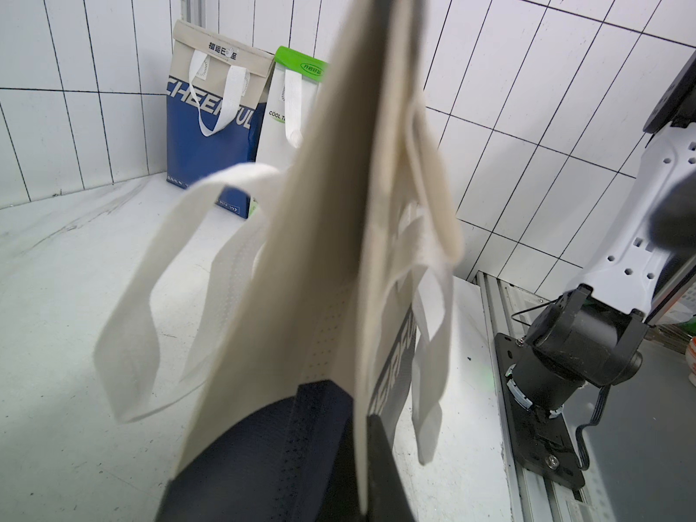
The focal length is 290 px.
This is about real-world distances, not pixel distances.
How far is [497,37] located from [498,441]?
549mm

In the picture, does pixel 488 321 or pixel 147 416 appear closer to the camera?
pixel 147 416

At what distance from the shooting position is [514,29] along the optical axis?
459 mm

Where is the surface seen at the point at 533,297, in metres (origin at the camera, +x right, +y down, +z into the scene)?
(0.386, 0.071, 0.600)

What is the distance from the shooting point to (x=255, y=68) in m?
0.47

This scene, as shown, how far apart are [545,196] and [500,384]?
1.146ft

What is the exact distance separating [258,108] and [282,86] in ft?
0.18

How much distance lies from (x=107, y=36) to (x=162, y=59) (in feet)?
0.34

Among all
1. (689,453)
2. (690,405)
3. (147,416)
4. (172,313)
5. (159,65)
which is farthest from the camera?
(159,65)

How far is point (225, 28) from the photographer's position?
591 millimetres

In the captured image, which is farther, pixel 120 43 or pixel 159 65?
pixel 159 65

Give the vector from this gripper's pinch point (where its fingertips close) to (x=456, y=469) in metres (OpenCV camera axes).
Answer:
(0.101, 0.136, 0.182)

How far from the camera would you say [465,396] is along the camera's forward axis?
350 millimetres

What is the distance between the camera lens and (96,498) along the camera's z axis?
7.80 inches

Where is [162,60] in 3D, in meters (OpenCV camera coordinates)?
(-0.366, -0.372, 0.590)

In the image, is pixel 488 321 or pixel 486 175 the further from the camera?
pixel 486 175

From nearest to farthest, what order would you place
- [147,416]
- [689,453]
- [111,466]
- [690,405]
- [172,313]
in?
[111,466], [147,416], [172,313], [689,453], [690,405]

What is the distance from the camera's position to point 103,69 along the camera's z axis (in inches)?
19.80

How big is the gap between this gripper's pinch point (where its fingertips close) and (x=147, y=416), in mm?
233

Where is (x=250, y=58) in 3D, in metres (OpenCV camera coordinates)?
(-0.156, -0.306, 0.477)

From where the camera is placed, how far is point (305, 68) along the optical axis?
17.57 inches

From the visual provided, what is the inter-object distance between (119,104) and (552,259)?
86.8 centimetres

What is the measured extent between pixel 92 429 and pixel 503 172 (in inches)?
25.28

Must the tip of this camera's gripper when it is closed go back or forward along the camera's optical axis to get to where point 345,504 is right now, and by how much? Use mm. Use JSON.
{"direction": "back", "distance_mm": 38}

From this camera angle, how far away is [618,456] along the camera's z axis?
338 mm

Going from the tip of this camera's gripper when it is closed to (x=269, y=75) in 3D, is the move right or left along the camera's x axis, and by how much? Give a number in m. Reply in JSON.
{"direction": "left", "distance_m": 0.127}

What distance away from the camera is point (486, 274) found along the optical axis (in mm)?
625
